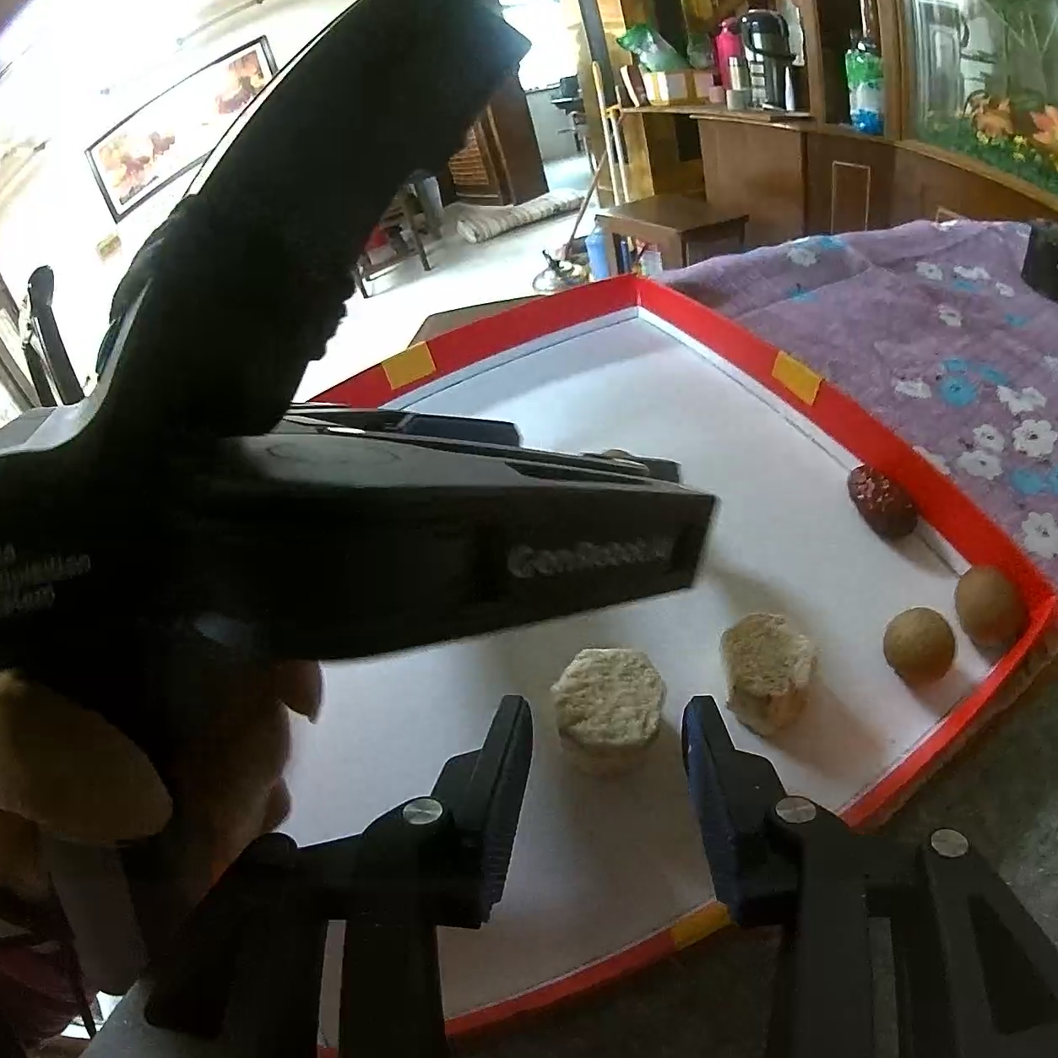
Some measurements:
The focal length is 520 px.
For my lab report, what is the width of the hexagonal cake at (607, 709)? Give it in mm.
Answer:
25 mm
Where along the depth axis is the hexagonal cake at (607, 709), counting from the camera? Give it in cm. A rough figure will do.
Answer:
11 cm
